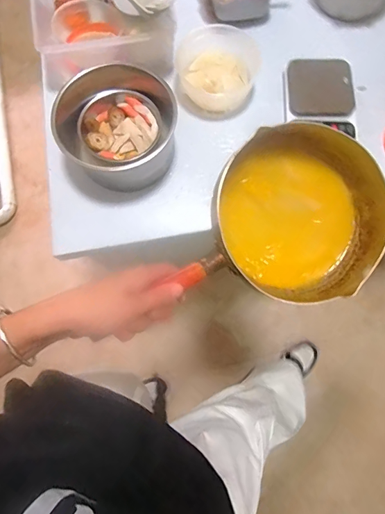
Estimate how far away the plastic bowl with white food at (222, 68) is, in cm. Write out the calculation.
Edge pixels: (217, 23), (217, 114)
True size ≈ 17.6 cm
Size in pixels = 114 − 23 = 91 px
Focal length ≈ 390 px
Depth = focal length × true size ÷ size in pixels = 390 × 17.6 ÷ 91 = 75.4 cm
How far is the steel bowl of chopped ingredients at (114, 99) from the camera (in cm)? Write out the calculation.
Edge pixels: (117, 63), (117, 191)
True size ≈ 22.4 cm
Size in pixels = 191 − 63 = 128 px
Depth = focal length × true size ÷ size in pixels = 390 × 22.4 ÷ 128 = 68.2 cm
